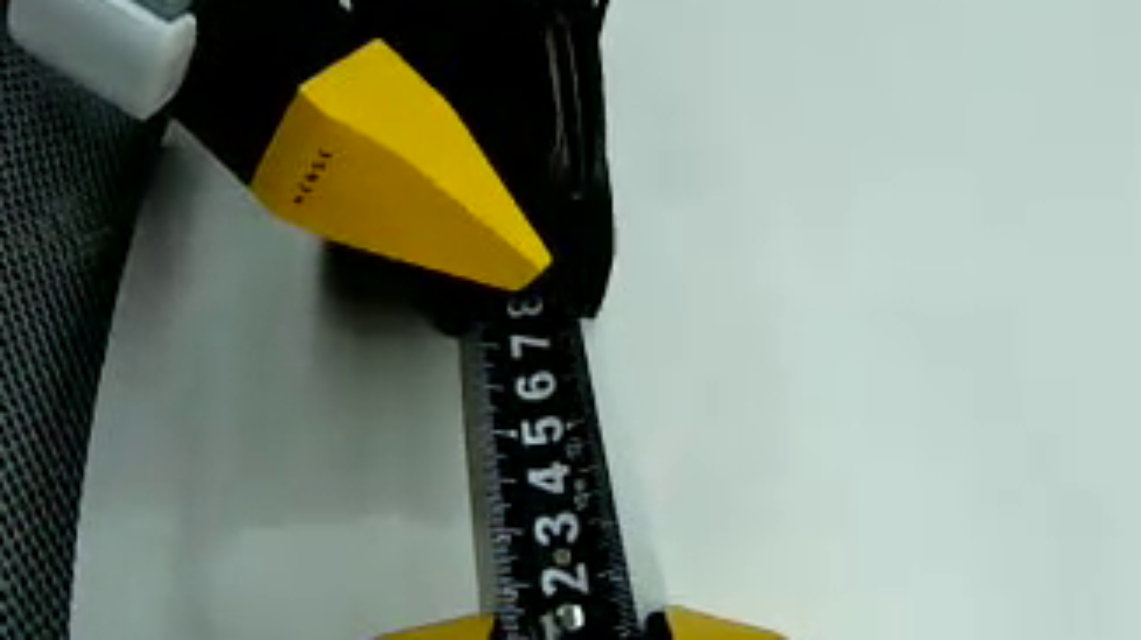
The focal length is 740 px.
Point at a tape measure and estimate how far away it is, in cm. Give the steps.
Position in the image: (551, 533)
Edges: (481, 513), (612, 491)
Size in pixels = √((612 - 481)² + (513 - 491)²) = 133 px
Real size ≈ 2.2 cm
Distance = focal length × real size / size in pixels = 740 × 2.2 / 133 = 12.2 cm
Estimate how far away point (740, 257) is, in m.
0.18
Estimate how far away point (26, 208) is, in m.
0.18
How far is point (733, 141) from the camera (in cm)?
19.8
